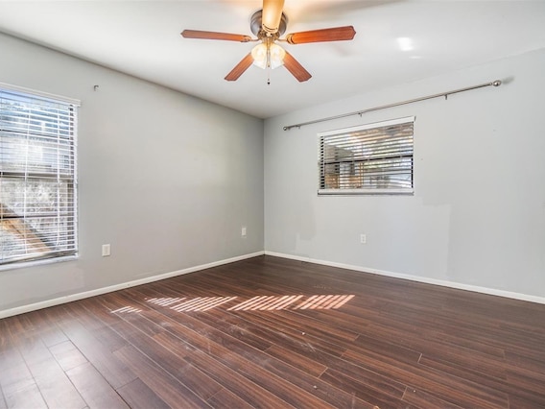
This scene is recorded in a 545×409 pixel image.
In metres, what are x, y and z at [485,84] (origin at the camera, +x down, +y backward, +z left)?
(-1.24, -2.81, -2.20)

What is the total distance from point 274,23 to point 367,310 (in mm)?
2434

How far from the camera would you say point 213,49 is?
2.52 metres

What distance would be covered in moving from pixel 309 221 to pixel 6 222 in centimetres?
347

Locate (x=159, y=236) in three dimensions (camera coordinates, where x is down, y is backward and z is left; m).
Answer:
(0.40, -3.38, 1.42)

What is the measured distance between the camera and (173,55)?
2.63m

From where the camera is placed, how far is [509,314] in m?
2.35

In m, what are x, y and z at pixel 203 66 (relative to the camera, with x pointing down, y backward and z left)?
(-1.46, -2.86, 0.73)

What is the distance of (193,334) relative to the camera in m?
2.02

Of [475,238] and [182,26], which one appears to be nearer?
[182,26]

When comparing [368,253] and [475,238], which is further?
[368,253]

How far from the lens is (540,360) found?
66.9 inches

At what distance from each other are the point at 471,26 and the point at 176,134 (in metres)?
3.22

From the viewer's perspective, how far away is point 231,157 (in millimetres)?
4292

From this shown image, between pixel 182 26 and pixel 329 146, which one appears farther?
pixel 329 146

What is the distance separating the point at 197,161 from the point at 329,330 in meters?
2.77

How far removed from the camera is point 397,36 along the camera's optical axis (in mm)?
2317

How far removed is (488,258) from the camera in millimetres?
2834

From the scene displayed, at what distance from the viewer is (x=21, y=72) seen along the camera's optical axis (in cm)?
236

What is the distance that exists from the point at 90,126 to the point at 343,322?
308 centimetres

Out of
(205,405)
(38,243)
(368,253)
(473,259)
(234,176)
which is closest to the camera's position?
(205,405)

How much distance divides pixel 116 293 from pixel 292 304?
188 cm

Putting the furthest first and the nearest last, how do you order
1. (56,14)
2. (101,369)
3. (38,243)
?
(38,243) → (56,14) → (101,369)
